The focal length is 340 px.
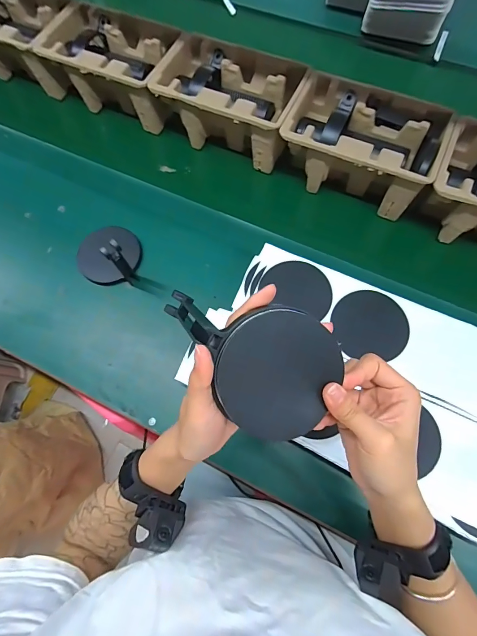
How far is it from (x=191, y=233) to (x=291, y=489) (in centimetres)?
40.4

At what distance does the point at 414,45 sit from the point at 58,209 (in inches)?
31.12

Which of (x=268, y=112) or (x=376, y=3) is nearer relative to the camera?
(x=268, y=112)

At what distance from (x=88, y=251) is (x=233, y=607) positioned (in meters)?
0.479

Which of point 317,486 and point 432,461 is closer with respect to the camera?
point 432,461

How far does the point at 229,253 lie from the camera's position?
54.9 centimetres

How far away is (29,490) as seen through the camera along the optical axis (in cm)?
80.3

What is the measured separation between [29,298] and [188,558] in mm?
452

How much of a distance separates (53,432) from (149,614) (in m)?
0.924

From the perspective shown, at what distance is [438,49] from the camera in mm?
700

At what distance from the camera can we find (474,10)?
0.754 metres

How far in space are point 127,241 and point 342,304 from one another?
0.340 meters

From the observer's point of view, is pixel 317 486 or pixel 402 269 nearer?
pixel 317 486

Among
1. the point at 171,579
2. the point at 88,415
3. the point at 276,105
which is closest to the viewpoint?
the point at 171,579

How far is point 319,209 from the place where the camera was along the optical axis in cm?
67.2

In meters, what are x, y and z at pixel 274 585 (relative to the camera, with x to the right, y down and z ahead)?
(0.028, 0.210, 0.269)

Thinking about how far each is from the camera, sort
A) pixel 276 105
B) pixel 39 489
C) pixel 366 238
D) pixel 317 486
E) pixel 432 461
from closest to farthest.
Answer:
pixel 432 461 < pixel 317 486 < pixel 276 105 < pixel 366 238 < pixel 39 489

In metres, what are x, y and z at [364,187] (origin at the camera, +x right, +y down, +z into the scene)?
(0.208, -0.216, 0.565)

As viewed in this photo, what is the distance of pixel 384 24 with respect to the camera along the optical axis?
0.707 meters

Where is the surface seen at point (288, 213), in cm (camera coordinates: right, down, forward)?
(10.3, -21.6, 70.6)

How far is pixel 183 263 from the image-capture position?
542mm

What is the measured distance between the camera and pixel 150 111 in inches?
23.49

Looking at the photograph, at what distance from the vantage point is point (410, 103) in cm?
51.8
